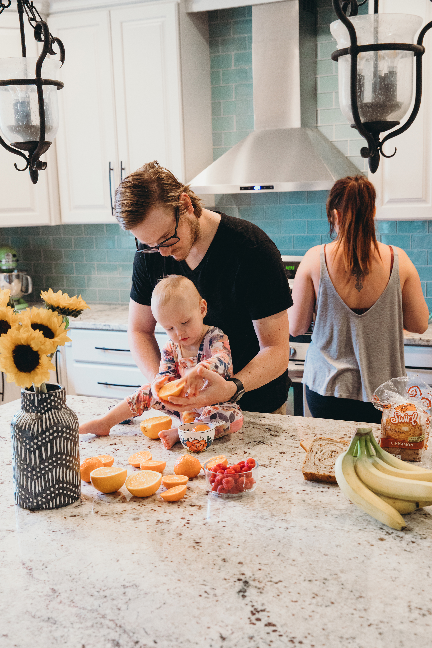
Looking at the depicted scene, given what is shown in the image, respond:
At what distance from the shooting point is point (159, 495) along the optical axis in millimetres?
1278

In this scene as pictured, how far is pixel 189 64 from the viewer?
10.9 feet

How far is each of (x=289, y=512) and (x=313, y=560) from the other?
0.55 ft

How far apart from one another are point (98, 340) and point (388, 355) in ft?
5.92

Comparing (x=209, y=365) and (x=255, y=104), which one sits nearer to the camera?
(x=209, y=365)

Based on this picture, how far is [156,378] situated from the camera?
169 cm

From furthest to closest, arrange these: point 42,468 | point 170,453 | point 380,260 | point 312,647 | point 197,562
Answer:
point 380,260 → point 170,453 → point 42,468 → point 197,562 → point 312,647

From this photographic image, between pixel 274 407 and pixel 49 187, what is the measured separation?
2348mm

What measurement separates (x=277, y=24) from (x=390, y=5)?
0.60 m

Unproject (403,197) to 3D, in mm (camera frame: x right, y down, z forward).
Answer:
(973, -655, 2953)

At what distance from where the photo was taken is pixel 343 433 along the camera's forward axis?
157 cm

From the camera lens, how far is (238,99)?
11.7 ft

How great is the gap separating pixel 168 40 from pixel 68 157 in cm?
93

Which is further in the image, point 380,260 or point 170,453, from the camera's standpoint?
point 380,260

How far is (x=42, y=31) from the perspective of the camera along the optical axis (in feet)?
4.84

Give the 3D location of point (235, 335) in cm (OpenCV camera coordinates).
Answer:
(7, 4, 191)

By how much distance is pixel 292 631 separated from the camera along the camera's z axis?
2.75 ft

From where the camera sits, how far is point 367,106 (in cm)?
103

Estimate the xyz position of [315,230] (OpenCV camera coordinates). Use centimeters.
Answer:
(61, -58, 350)

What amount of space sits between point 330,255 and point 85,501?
140cm

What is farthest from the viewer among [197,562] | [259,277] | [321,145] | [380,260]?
[321,145]

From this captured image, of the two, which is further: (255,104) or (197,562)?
(255,104)

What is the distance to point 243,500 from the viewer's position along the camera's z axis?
1.24 meters
